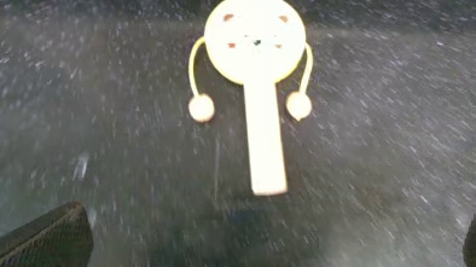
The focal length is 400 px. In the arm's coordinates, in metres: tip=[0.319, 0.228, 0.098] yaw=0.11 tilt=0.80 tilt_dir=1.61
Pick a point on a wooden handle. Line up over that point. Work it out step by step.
Wooden handle: at (255, 81)
Where the gripper would land: (264, 215)
Gap right in the picture ~ -0.007 m
Gap up in the picture ~ 0.058 m
Picture right, in the arm's axes = (cos(yaw), sin(yaw)) = (cos(0.11), sin(0.11)) = (0.994, 0.110)
Picture up, in the arm's axes = (-sin(yaw), cos(yaw)) = (-0.110, 0.994)
Move = gap right * picture right + gap up * picture up = -0.007 * (0.994, 0.110) + 0.058 * (-0.110, 0.994) = (-0.013, 0.057) m
Target = tip + move = (0.319, 0.228) + (-0.013, 0.057) = (0.306, 0.285) m
Length of the move = sqrt((-0.013)**2 + 0.057**2) = 0.058 m
Lined up before moving (within 0.02 m)? 0.058 >= 0.02, so no
